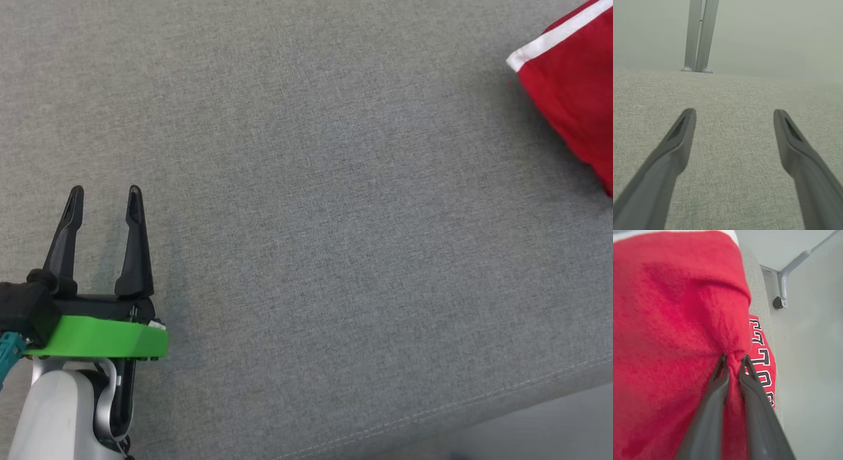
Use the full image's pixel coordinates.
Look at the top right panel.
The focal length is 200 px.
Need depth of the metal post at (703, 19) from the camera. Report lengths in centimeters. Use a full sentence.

The distance from the camera to the metal post at (703, 19) is 56.1 centimetres.

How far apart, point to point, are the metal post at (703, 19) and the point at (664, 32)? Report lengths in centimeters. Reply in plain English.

Straight-line distance, the metal post at (703, 19) to the point at (664, 32): 12.0 centimetres.

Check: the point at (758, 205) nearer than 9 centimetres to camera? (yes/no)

no

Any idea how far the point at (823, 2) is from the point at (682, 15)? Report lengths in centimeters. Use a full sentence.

The real-world distance between the point at (823, 2) and the point at (682, 15) is approximately 46.8 centimetres.

